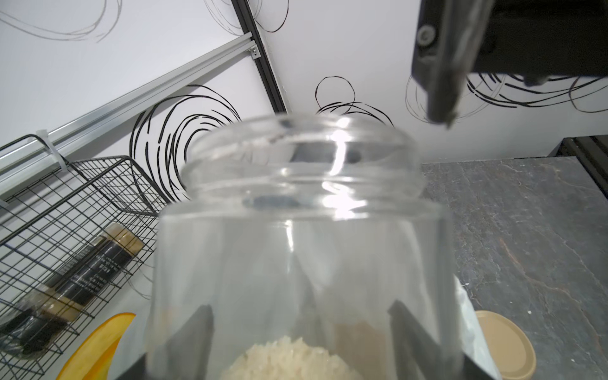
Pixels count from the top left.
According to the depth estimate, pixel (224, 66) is 0.536 m from the camera.
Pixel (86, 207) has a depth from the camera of 0.294 m.
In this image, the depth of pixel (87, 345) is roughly 0.242 m.
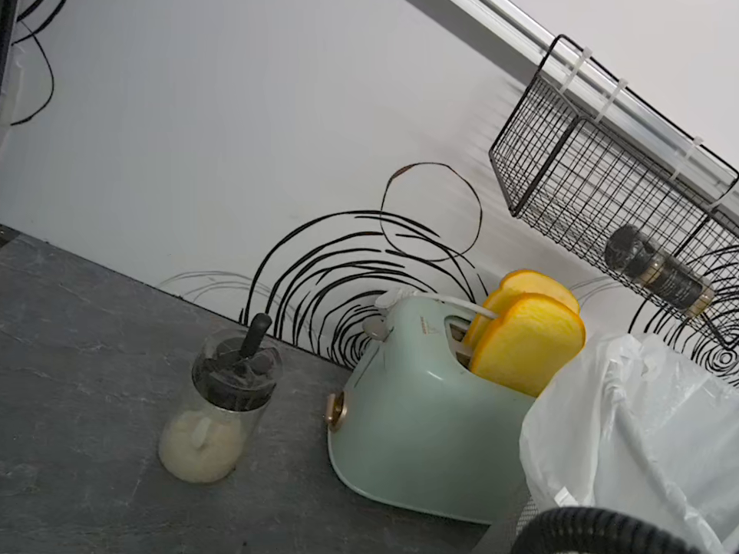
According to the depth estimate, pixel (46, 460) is 0.438 m from the camera.
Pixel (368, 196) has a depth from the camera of 0.596 m.
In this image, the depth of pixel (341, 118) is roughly 0.557 m.
